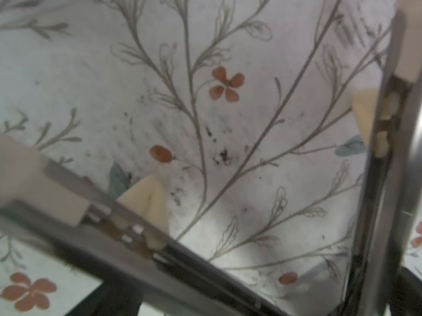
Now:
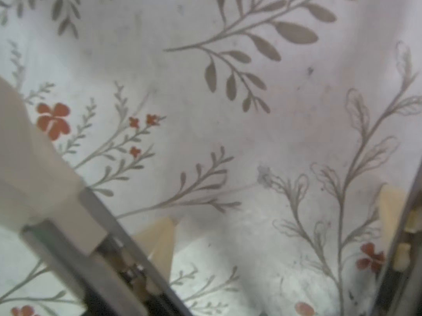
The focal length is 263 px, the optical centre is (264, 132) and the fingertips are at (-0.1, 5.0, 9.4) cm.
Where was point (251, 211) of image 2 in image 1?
[82, 34]
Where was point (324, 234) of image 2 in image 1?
[171, 59]
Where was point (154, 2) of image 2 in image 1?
out of view
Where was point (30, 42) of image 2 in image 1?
out of view
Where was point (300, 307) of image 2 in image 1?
[156, 151]
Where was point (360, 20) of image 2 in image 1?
out of view
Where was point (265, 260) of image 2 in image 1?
[108, 98]
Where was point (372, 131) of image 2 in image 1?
out of view
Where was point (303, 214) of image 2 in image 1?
[143, 35]
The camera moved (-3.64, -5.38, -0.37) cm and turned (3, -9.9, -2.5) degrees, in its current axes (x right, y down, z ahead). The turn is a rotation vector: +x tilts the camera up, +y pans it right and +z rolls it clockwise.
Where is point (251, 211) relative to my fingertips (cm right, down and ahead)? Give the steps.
Match in image 1: (82, 34)
Lens distortion: small
Without the rotation = (82, 34) rotated by (-3, 9.9, 2.5) degrees = (148, 52)
Shift in y = 52 - 211 = -159 px
Pixels from centre = 52 - 132 = -80 px
Depth = (focal length * move down - pixels from centre * move ahead) / shift = (263 * (-5.38) - (-80) * (-0.37)) / (-159) = (-1414.94 - 29.6) / (-159) = -1444.54 / (-159) = 9.1 cm
Right of the camera: about -0.5 cm
Down from the camera: about 2.5 cm
From the fingertips = (right, down, depth) - fingertips = (-0.5, 2.5, 9.1) - (-0.1, 5.0, 9.4) = (-0.4, -2.5, -0.3) cm
Would the fingertips close on that exact spot? no
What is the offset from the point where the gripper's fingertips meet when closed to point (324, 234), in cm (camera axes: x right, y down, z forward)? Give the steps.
Match in image 1: (171, 59)
Lens distortion: small
Without the rotation = (171, 59) rotated by (-3, 9.9, 2.5) degrees = (223, 74)
Shift in y = 74 - 234 = -160 px
Pixels from centre = 74 - 132 = -58 px
Depth = (focal length * move down - pixels from centre * move ahead) / shift = (263 * (-5.38) - (-58) * (-0.37)) / (-160) = (-1414.94 - 21.46) / (-160) = -1436.4 / (-160) = 9.0 cm
Right of the camera: about 2.0 cm
Down from the camera: about 3.3 cm
From the fingertips = (right, down, depth) - fingertips = (2.0, 3.3, 9.0) - (-0.1, 5.0, 9.4) = (2.1, -1.7, -0.4) cm
Would the fingertips close on that exact spot? no
